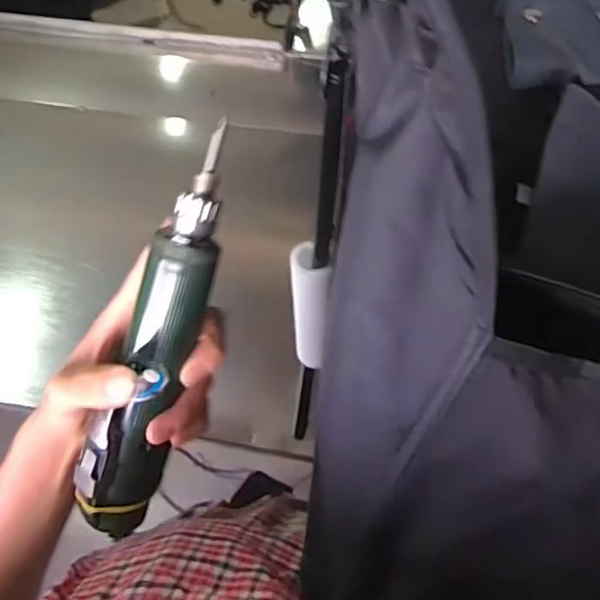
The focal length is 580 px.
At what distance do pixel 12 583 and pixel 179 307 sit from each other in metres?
0.214

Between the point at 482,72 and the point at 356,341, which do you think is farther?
the point at 482,72

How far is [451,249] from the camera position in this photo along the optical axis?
0.268m

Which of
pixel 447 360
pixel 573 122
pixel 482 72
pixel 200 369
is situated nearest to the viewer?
pixel 447 360

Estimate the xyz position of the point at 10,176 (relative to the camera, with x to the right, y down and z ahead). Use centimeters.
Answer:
(-61.5, -26.6, 118.0)

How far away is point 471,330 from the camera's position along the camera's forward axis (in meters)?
0.270

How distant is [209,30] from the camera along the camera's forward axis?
6.837 feet

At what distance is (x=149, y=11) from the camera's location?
79.21 inches

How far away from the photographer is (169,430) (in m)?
0.338

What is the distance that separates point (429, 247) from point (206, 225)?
0.402 ft

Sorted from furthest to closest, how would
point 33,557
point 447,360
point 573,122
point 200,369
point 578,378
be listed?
point 573,122 → point 33,557 → point 200,369 → point 578,378 → point 447,360

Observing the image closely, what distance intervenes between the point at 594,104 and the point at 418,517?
399 millimetres

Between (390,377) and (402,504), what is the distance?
0.059m

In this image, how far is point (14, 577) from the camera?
0.384 meters

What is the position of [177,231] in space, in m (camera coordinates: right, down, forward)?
(-0.068, -0.039, 0.316)

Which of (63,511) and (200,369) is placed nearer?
(200,369)

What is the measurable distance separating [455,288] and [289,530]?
186mm

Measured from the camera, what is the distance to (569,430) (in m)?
0.308

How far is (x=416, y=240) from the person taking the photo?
0.275 meters

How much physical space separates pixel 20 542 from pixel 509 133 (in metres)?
0.506

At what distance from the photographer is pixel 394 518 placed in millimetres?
295

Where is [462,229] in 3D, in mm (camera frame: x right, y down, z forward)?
(73, -33, 263)

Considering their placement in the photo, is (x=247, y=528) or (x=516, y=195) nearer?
(x=247, y=528)
